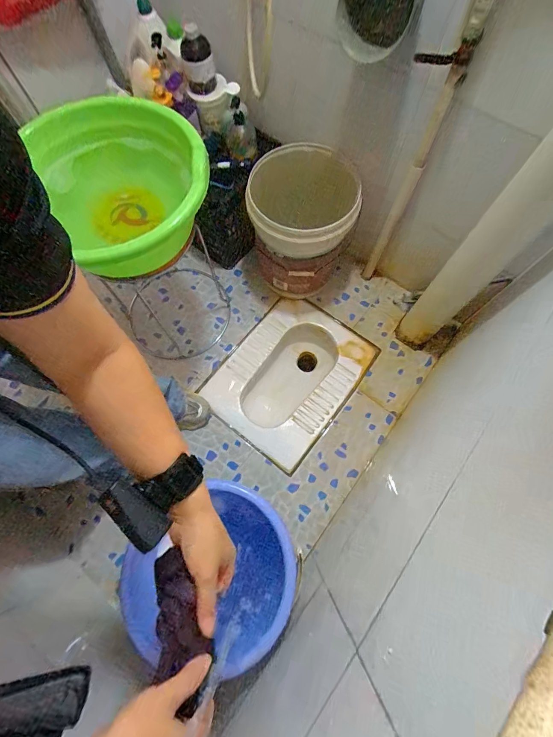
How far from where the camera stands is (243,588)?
2.052ft

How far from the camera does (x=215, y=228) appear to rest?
1.218m

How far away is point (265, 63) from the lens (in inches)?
32.82

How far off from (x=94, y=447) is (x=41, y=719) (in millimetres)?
514

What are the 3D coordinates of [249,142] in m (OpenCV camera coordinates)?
(-0.082, -0.686, 1.009)

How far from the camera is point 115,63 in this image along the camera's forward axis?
0.995 meters

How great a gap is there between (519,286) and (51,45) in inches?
59.58

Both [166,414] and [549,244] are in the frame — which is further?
[549,244]

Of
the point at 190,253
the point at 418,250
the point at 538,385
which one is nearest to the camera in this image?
the point at 538,385

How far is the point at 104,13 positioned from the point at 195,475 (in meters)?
1.321

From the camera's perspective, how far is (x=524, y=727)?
0.151m

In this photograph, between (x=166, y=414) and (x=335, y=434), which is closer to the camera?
(x=166, y=414)

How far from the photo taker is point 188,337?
3.892ft

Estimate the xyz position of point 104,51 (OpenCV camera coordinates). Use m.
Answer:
(-0.512, -0.942, 0.987)

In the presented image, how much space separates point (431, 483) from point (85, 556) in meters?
1.005

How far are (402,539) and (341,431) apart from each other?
1.101 ft

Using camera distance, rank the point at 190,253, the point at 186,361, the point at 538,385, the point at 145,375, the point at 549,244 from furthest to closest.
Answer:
1. the point at 190,253
2. the point at 186,361
3. the point at 538,385
4. the point at 549,244
5. the point at 145,375

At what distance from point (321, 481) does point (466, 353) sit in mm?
608

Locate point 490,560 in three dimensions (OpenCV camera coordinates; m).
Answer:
(0.598, 0.536, 0.927)

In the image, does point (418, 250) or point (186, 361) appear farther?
point (186, 361)

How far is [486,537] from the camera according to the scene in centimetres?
93.7

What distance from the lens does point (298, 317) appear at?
1.196 metres

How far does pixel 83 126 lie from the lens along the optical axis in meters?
0.742
